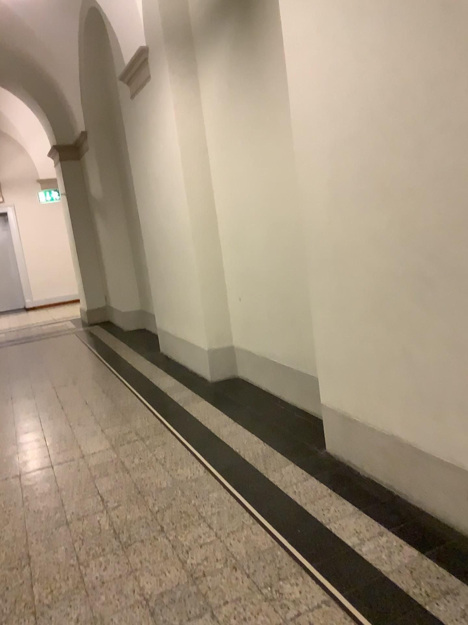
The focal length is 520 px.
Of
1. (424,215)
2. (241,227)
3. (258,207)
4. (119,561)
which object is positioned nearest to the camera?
(424,215)

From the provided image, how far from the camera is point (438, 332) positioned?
2.10 meters

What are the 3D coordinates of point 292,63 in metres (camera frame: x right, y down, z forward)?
(0.30, -1.21, 2.60)

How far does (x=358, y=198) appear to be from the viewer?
2406mm

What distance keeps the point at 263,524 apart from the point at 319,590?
1.64 feet

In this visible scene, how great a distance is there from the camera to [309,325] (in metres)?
3.43

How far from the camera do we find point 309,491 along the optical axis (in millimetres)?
2656

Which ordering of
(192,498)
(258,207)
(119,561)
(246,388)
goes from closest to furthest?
(119,561)
(192,498)
(258,207)
(246,388)

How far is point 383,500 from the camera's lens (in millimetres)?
2482

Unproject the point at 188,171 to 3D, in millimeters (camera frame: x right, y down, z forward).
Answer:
(-394, -1173, 4531)

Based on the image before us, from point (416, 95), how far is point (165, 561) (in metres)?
2.16

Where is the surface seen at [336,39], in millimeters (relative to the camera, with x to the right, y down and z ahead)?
(467, -1200, 2342)

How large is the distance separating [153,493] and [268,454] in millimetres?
722

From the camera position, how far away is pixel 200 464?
3125 mm

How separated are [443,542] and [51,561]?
1.71 m

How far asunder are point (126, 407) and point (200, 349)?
862mm

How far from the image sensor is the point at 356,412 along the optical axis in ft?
9.03

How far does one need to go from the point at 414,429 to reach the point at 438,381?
0.31 metres

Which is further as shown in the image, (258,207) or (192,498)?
(258,207)

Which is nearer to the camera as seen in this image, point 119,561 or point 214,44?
point 119,561

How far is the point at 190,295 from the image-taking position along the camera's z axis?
4777 mm

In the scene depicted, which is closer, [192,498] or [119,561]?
[119,561]

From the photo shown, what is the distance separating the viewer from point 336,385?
2.88 metres
